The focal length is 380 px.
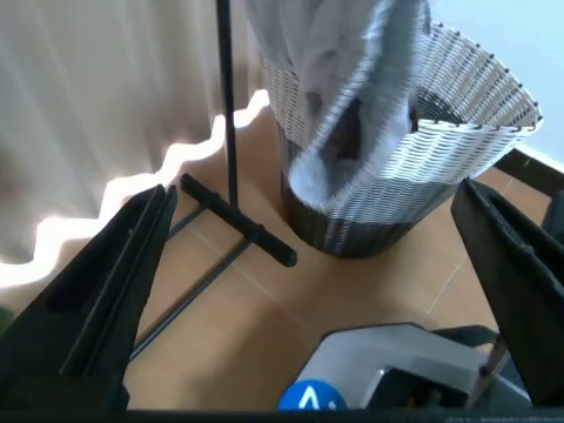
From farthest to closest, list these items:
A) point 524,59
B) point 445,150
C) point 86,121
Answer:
1. point 524,59
2. point 86,121
3. point 445,150

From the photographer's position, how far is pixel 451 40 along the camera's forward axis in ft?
2.639

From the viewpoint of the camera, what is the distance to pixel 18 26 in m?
0.637

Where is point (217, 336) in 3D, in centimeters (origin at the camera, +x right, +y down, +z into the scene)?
(-13.9, 27.1, 83.6)

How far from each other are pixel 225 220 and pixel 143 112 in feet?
1.081

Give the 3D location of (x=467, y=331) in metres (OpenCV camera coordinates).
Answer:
(0.316, 0.207, 0.658)

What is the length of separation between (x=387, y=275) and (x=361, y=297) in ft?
0.318

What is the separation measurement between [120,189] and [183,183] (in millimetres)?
163

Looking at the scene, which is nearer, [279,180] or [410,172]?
[410,172]

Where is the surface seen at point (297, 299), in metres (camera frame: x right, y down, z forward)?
(0.036, 0.205, 0.905)

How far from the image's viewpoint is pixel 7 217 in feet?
2.657

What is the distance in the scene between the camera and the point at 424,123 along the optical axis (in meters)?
0.617

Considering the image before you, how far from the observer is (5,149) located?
0.725 m

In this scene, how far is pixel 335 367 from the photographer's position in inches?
22.63

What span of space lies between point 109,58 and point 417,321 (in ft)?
2.905

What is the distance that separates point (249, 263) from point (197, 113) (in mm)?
452

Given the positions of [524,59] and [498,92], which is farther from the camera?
[524,59]

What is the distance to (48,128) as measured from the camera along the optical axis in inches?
30.32

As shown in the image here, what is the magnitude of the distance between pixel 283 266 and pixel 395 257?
294mm

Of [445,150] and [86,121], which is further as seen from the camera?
[86,121]

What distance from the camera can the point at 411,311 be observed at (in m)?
0.919

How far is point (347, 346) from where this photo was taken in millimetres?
592

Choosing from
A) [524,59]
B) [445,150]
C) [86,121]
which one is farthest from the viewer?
[524,59]
